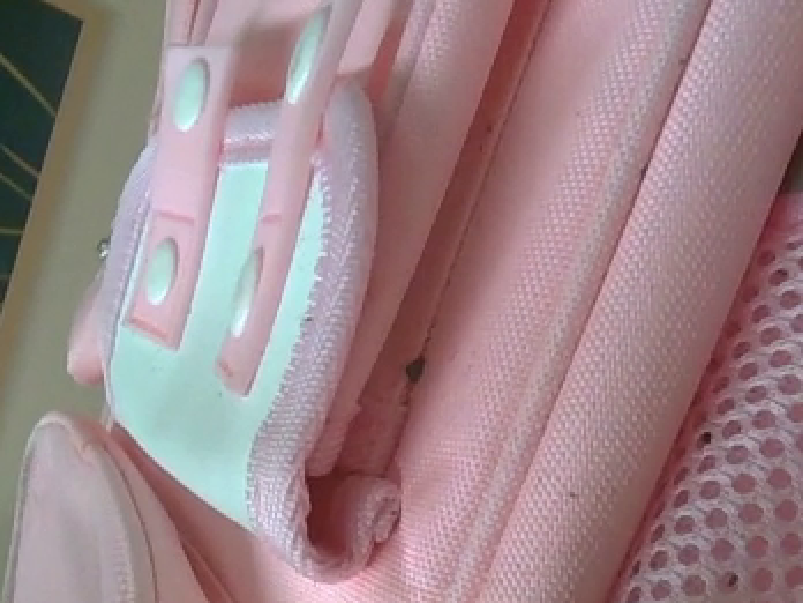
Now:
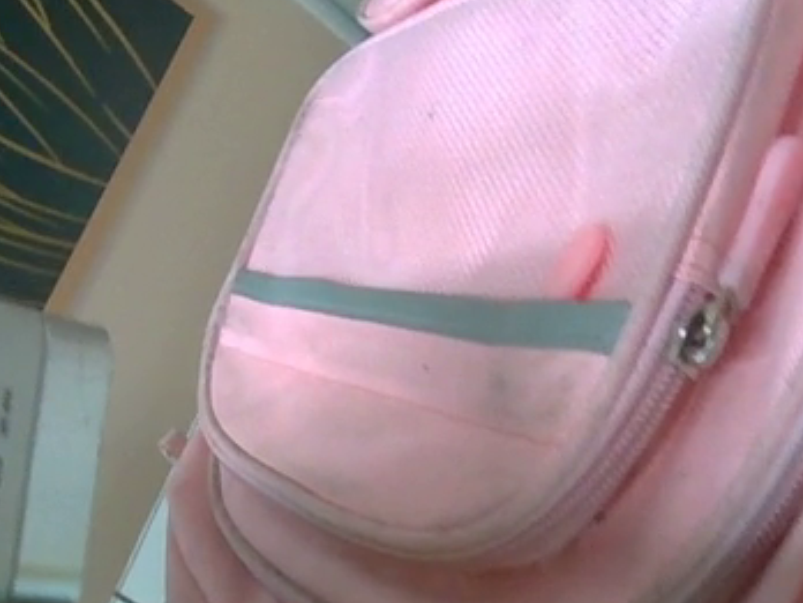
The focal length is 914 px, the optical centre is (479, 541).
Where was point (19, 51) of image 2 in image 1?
out of view
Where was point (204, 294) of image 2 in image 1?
hidden
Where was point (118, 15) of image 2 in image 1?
out of view
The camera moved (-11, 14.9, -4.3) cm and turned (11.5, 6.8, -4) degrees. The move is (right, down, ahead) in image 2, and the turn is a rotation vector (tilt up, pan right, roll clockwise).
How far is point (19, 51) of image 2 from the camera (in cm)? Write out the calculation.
Same point in image 1: out of view, so can't triangulate
Estimated depth ≈ 62.9 cm
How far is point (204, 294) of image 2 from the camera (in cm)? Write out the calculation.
Same point in image 1: hidden, so can't triangulate
Estimated depth ≈ 71.0 cm
